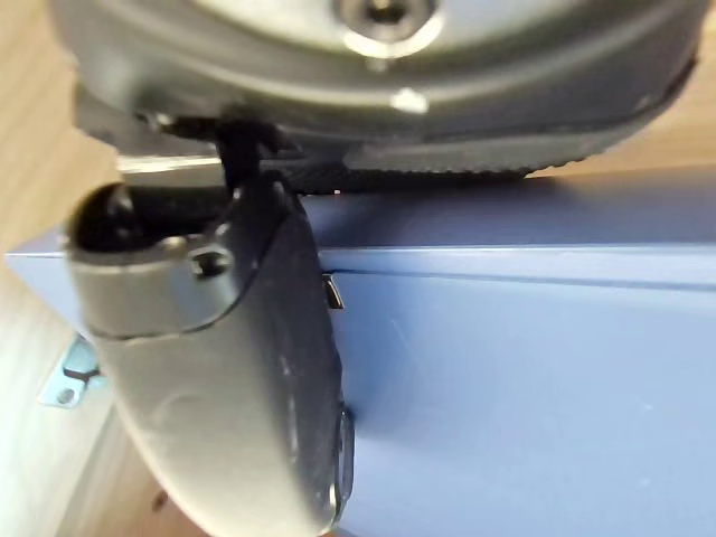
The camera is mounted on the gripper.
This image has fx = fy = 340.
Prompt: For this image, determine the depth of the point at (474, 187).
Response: ~82 mm

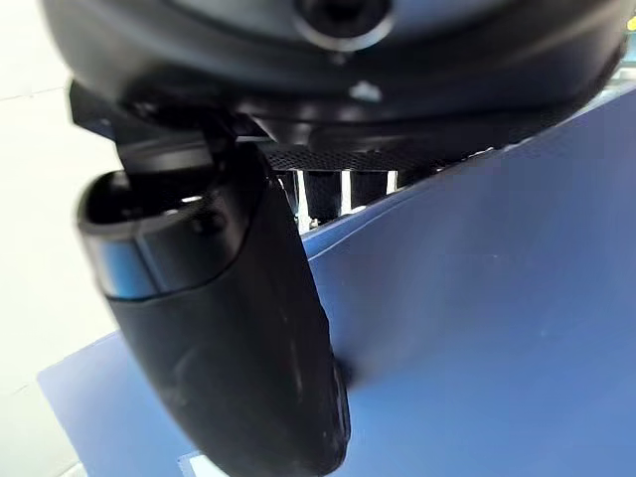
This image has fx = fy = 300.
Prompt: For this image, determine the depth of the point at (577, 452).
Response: ~107 mm

